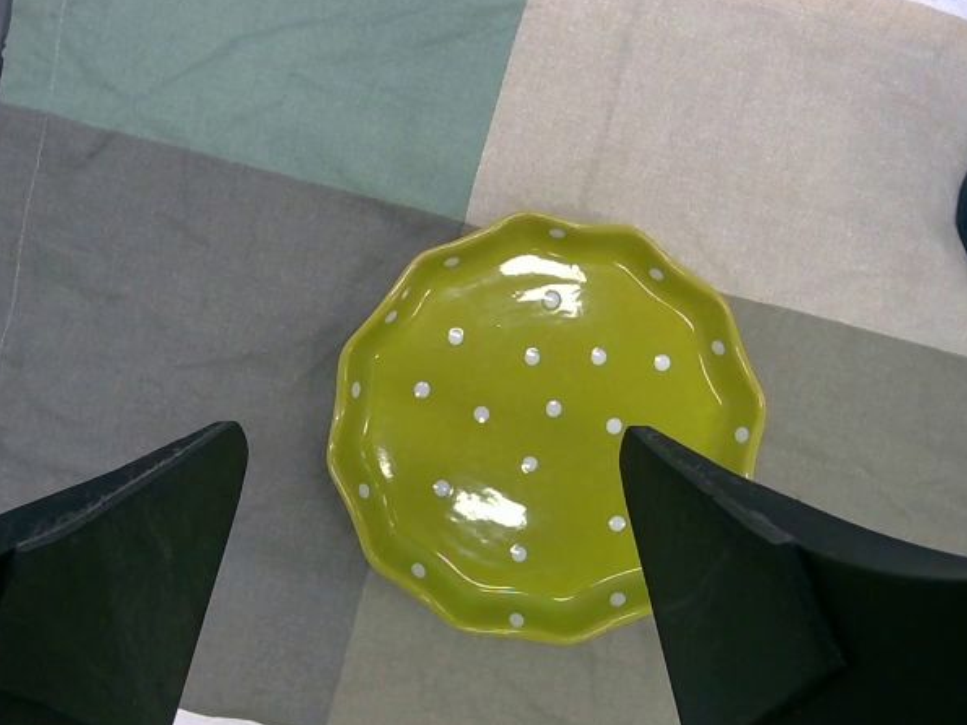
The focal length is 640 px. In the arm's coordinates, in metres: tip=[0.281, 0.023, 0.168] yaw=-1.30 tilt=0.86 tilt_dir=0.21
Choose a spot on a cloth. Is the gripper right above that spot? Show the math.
Cloth: pixel (229, 150)
Going straight down, the gripper lands at: (425, 393)
Offset right in the picture ≈ -0.088 m
Offset up in the picture ≈ 0.110 m
Picture right, in the arm's axes = (cos(yaw), sin(yaw)) = (cos(-1.30), sin(-1.30)) = (0.267, -0.964)
Picture up, in the arm's axes = (-sin(yaw), cos(yaw)) = (0.964, 0.267)
Move = offset right * picture right + offset up * picture up = -0.088 * (0.267, -0.964) + 0.110 * (0.964, 0.267) = (0.083, 0.114) m
New position = tip + move = (0.281, 0.023) + (0.083, 0.114) = (0.364, 0.137) m
Length of the move = sqrt(0.083^2 + 0.114^2) = 0.141 m
Lined up (within 0.02 m)? 0.141 >= 0.02, so no
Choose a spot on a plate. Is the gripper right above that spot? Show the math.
Plate: pixel (533, 337)
Going straight down, the gripper lands at: (425, 393)
Offset right in the picture ≈ 0.050 m
Offset up in the picture ≈ 0.026 m
Picture right, in the arm's axes = (cos(yaw), sin(yaw)) = (cos(-1.30), sin(-1.30)) = (0.267, -0.964)
Picture up, in the arm's axes = (-sin(yaw), cos(yaw)) = (0.964, 0.267)
Move = offset right * picture right + offset up * picture up = 0.050 * (0.267, -0.964) + 0.026 * (0.964, 0.267) = (0.038, -0.041) m
New position = tip + move = (0.281, 0.023) + (0.038, -0.041) = (0.319, -0.018) m
Length of the move = sqrt(0.038^2 + (-0.041)^2) = 0.056 m
Lined up (within 0.02 m)? 0.056 >= 0.02, so no
